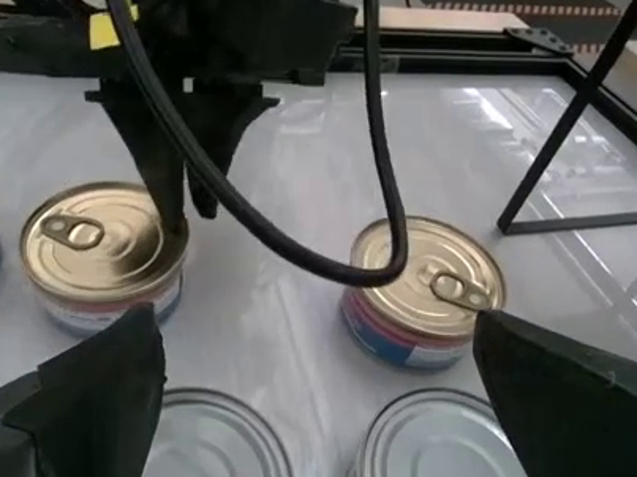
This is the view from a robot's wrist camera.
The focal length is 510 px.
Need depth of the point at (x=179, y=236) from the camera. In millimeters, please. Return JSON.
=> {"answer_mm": 278}
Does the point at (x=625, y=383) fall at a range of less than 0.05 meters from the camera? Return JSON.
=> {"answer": false}
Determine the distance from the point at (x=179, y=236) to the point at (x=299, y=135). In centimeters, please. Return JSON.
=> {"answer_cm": 19.6}
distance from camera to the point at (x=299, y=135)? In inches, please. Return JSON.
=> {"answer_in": 17.5}
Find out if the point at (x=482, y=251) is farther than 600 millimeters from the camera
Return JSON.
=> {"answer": false}
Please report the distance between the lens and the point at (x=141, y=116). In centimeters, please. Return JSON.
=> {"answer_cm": 23.1}
